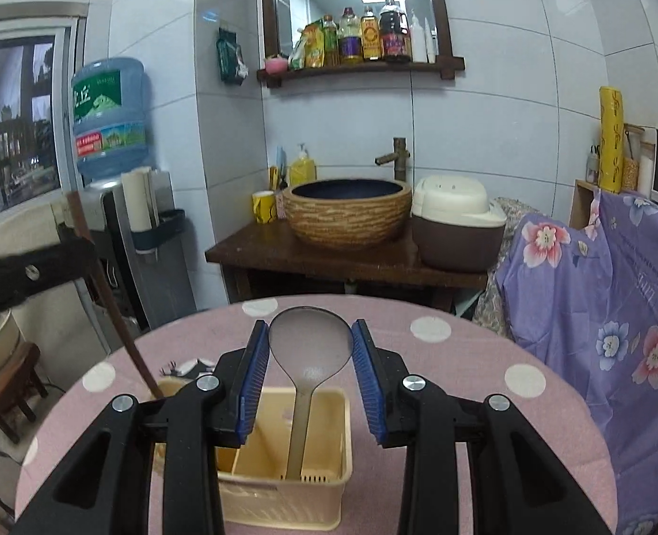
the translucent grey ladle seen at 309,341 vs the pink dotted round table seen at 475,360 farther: the pink dotted round table
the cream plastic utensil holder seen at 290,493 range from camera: 13.3 cm
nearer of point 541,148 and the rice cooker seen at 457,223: the rice cooker seen at 457,223
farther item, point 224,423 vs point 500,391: point 500,391
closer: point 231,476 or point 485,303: point 231,476
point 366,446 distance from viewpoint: 28.9 cm
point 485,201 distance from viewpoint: 57.3 cm
